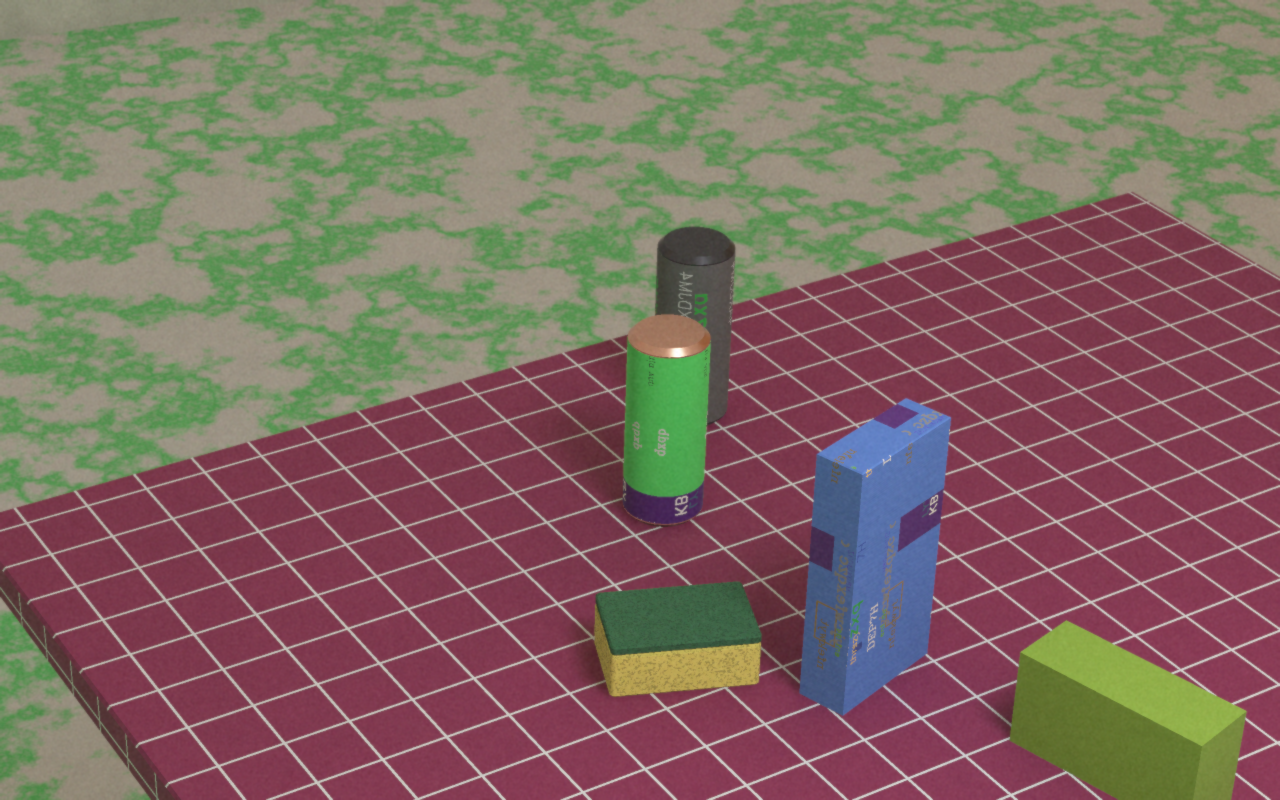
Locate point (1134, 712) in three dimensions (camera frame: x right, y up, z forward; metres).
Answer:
(0.276, -0.174, 1.512)

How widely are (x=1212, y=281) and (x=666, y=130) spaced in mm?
1788

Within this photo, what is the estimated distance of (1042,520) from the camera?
179.6 cm

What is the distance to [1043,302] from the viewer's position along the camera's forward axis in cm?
206.1

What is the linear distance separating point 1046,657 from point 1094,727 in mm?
48

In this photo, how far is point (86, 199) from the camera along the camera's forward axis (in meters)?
3.576

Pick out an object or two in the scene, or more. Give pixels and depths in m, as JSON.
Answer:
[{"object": "box", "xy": [873, 554], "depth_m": 1.562}, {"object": "block", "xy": [1123, 721], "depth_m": 1.520}]

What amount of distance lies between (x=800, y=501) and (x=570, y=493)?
0.153 m

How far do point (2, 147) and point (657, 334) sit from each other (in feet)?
7.187

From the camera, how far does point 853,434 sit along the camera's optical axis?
1555mm

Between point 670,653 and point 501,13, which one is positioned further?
point 501,13

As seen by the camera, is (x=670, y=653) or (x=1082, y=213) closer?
(x=670, y=653)

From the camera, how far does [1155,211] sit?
220.1 centimetres

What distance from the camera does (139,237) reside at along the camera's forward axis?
11.440ft

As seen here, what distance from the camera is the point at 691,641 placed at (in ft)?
5.260

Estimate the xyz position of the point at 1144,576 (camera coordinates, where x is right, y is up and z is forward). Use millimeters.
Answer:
(324, -113, 1742)

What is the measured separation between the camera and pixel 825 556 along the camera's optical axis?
1.563m

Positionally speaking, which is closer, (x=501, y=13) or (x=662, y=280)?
(x=662, y=280)
